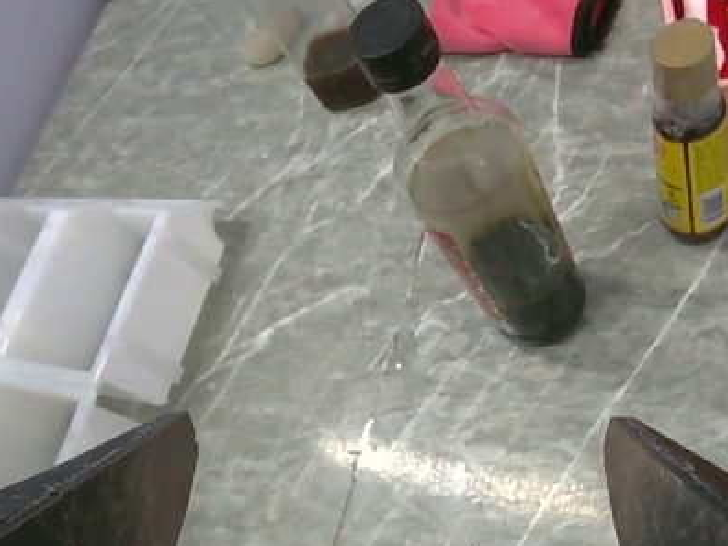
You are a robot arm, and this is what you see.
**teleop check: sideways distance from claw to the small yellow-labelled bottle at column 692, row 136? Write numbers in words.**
right: six inches

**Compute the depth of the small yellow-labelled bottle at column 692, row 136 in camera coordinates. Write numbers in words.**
fifteen inches

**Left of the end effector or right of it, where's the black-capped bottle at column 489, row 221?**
right

